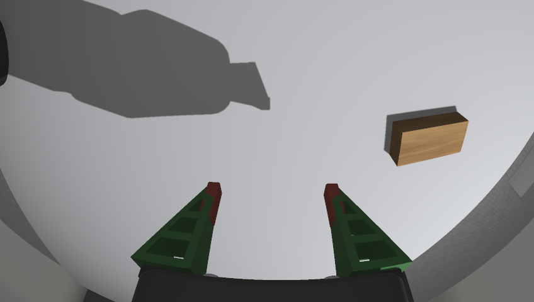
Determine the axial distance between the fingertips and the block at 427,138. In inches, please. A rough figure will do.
about 2 inches
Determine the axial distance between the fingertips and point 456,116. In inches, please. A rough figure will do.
about 2 inches
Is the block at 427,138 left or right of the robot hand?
right
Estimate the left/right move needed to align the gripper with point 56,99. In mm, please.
left by 206 millimetres
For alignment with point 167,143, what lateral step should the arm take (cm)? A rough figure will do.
left by 8 centimetres
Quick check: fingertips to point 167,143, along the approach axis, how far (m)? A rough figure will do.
about 0.06 metres
